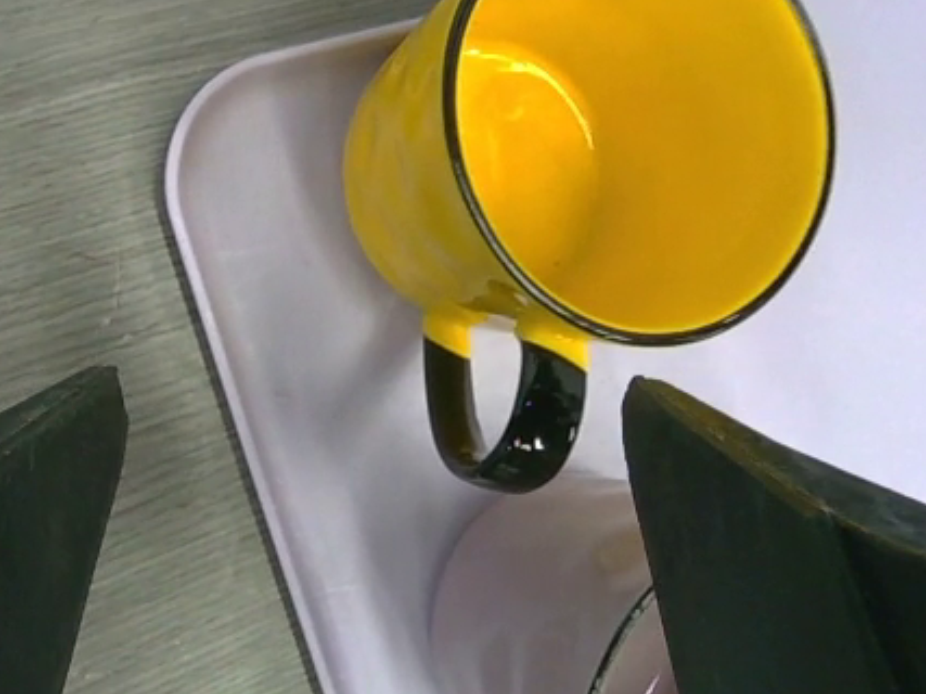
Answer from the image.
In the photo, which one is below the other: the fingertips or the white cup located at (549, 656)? the white cup located at (549, 656)
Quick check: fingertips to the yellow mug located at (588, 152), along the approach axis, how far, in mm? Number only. 103
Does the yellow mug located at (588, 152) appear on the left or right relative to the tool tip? right
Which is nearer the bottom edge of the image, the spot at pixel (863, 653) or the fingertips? the spot at pixel (863, 653)
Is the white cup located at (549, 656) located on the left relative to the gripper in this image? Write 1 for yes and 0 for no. 0
